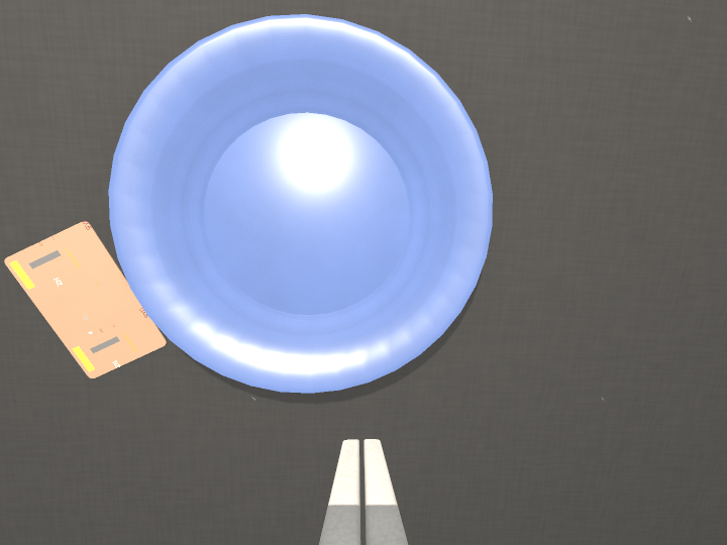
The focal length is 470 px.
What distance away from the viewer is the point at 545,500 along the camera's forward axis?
0.351 meters

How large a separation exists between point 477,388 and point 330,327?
0.112 metres

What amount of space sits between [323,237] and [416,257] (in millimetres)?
57

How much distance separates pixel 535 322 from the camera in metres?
0.308

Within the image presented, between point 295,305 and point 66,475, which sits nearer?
point 295,305

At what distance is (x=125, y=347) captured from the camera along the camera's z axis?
28.5 centimetres

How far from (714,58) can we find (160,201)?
1.069ft

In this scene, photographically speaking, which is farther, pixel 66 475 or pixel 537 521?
pixel 537 521

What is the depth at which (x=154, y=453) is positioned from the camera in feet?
1.013

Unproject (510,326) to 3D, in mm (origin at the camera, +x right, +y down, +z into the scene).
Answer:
(97, 36, 307)

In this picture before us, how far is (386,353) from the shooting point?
0.285 metres

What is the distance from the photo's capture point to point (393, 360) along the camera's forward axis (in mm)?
284

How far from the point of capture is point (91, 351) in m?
0.284

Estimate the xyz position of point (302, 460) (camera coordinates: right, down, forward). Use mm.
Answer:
(-42, 130, 321)

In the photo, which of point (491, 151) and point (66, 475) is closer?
point (491, 151)

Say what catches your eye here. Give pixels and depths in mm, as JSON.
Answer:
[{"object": "plate", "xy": [300, 203], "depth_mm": 267}, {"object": "card", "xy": [86, 300], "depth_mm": 275}]

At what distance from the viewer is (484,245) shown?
267 mm

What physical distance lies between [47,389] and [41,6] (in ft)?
0.708
